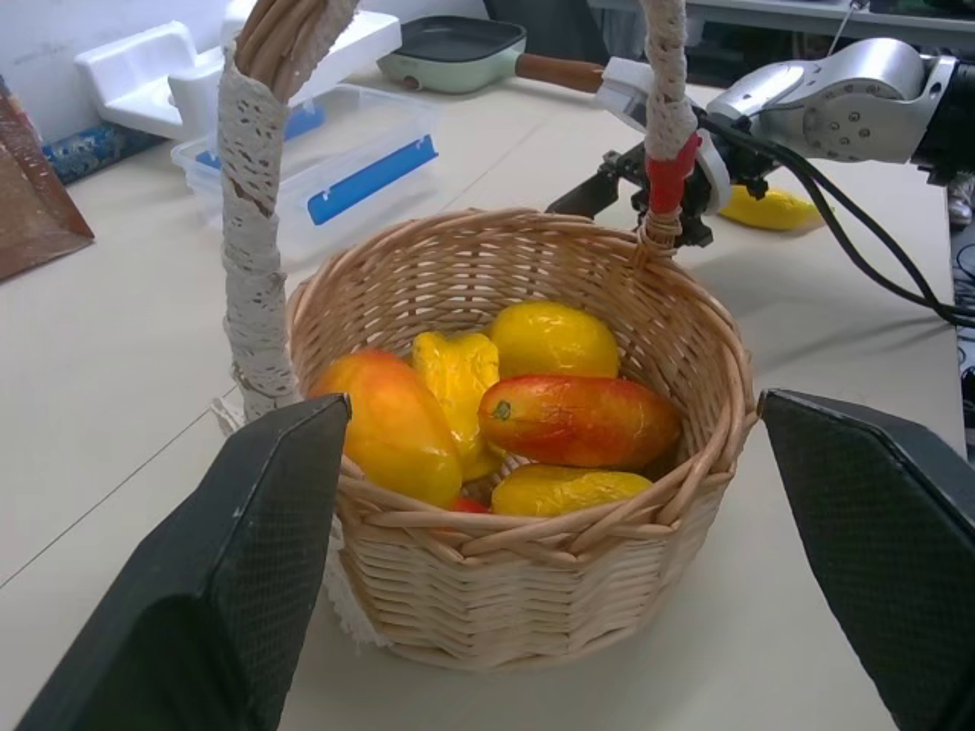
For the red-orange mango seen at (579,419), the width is 3.9 cm.
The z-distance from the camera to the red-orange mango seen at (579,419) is 25.2 cm.
